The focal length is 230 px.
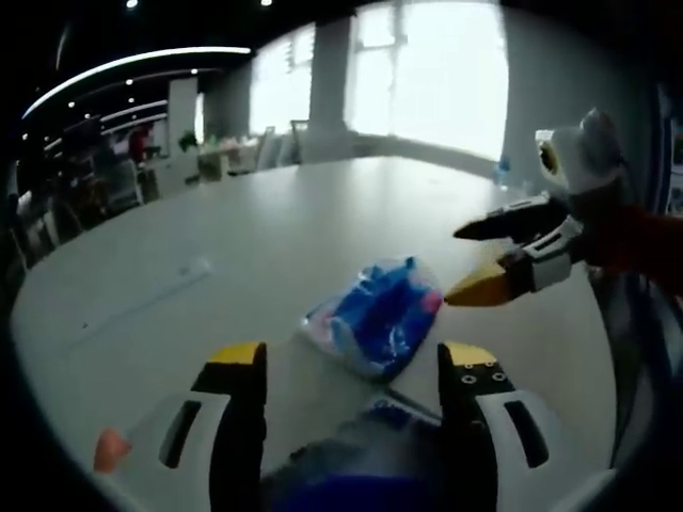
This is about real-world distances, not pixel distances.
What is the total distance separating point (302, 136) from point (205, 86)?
17.684 feet

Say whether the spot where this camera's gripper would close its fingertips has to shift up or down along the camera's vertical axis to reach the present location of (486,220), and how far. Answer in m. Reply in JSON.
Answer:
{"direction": "up", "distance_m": 0.082}

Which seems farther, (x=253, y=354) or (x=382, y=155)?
(x=382, y=155)

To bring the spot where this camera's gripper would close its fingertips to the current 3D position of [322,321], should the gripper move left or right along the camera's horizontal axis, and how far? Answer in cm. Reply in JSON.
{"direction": "left", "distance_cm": 2.6}

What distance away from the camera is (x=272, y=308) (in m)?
0.230

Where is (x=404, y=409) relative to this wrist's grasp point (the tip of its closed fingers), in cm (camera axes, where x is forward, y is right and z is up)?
(0.2, 4.0, -6.0)

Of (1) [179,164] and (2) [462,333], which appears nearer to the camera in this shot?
(2) [462,333]

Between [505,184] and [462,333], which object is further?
[505,184]

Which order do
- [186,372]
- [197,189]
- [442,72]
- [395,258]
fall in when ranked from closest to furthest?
[186,372], [395,258], [197,189], [442,72]

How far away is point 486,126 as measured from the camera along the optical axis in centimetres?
148.1

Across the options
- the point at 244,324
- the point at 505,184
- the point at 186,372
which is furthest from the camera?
the point at 505,184

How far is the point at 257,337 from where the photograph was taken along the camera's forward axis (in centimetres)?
19.3

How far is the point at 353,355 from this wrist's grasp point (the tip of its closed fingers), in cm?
5.8

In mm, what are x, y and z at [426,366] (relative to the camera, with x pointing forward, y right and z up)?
(177, 68, -105)

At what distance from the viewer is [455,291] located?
0.485 ft

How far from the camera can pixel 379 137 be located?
2.156 meters

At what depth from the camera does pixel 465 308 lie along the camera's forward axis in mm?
244

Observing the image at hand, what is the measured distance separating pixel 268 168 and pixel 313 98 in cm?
153.5

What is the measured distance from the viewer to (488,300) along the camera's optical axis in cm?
13.7

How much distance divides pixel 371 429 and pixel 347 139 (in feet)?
5.120

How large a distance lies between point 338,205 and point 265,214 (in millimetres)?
173

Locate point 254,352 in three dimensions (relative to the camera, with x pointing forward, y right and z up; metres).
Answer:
(0.092, -0.045, -0.048)

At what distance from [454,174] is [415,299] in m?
1.244

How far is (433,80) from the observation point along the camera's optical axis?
62.07 inches

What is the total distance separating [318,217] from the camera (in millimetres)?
459

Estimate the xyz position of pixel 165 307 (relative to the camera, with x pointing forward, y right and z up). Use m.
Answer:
(0.201, -0.225, -0.070)

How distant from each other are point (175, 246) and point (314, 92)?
2933mm
